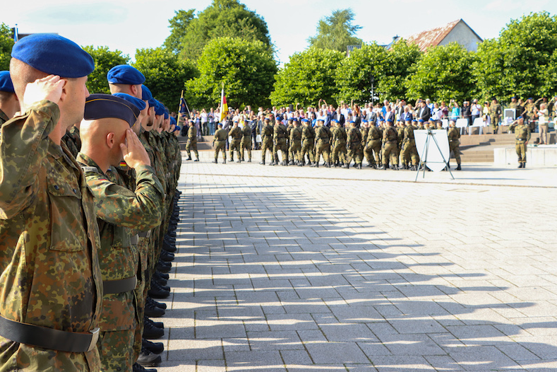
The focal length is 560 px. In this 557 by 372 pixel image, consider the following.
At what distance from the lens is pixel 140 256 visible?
9.99 ft

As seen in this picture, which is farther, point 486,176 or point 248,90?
point 248,90

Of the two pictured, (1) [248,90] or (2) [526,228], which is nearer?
(2) [526,228]

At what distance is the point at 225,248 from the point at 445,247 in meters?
3.07

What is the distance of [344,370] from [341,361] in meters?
0.16

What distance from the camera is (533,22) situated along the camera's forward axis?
38069 millimetres

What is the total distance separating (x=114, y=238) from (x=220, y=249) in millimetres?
5246

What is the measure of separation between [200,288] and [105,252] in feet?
11.2

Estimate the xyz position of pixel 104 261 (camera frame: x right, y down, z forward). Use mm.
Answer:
(-829, 359, 2664)

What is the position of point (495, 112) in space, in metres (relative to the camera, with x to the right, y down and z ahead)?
(12.56, -4.26, 32.55)

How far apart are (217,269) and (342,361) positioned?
2987mm

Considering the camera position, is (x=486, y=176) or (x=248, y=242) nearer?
(x=248, y=242)

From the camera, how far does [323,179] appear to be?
1815 cm

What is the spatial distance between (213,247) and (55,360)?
6252mm

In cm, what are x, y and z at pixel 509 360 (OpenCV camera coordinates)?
(166, 125, 407)

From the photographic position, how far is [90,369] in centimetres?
189

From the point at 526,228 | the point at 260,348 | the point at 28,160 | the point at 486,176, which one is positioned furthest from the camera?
the point at 486,176

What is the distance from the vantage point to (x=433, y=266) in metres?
6.79

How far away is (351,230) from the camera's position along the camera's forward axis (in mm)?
9151

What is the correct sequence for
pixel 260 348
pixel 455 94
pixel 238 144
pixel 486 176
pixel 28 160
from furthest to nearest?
1. pixel 455 94
2. pixel 238 144
3. pixel 486 176
4. pixel 260 348
5. pixel 28 160

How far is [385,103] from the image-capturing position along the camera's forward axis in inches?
1071

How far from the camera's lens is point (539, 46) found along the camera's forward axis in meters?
38.1

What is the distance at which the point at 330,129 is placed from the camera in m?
23.6
